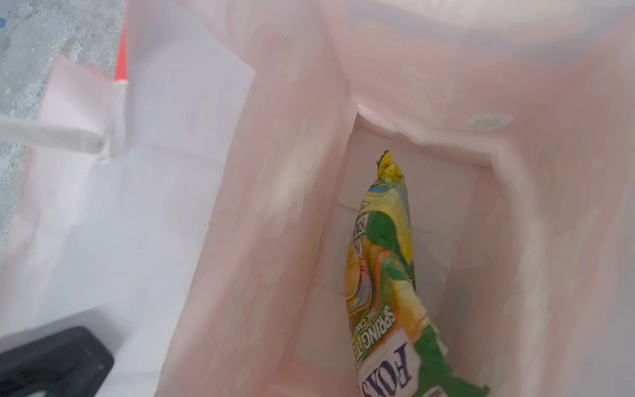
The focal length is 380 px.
From where this photo was taken, how far away is pixel (168, 204)? In inches, please. Number only. 4.3
quick check: pixel (189, 248) or pixel (12, 382) closer to cam? pixel (12, 382)
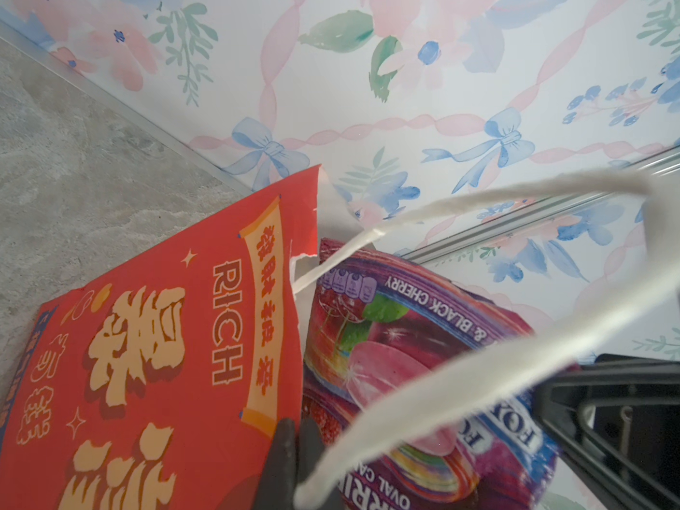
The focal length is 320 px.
From where this photo was taken, how far away is pixel (240, 478)? In inches, please. Number only. 3.6
quick check: pixel (673, 338) or pixel (199, 398) closer to cam? pixel (199, 398)
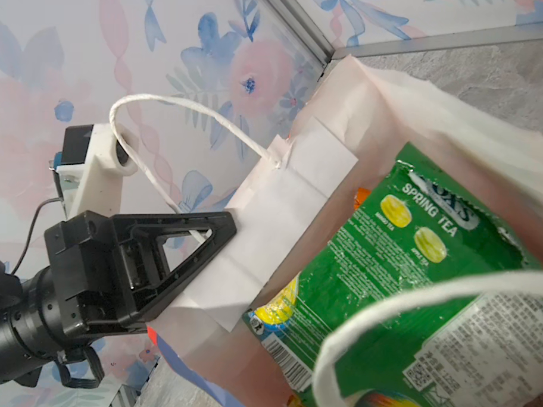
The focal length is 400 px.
From where this photo was taken, how far away is pixel (353, 26)? In inches, please. Number only. 28.3
quick check: pixel (277, 225) or pixel (10, 250) closer to cam? pixel (277, 225)
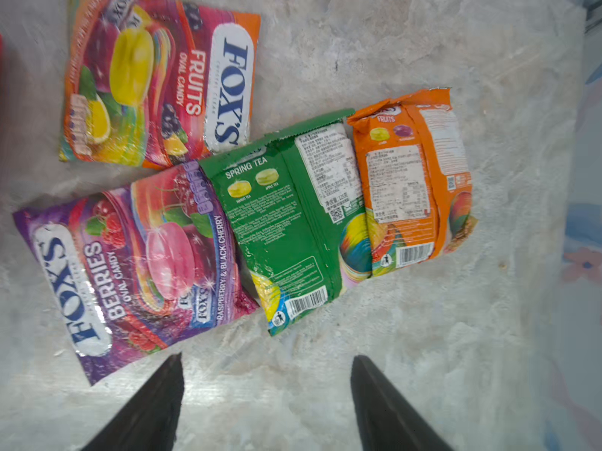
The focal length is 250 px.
From where this photo was taken, how far away is pixel (481, 131)? In inches, please. Number only. 12.2
quick check: pixel (453, 29) or pixel (153, 148) closer to cam? pixel (153, 148)
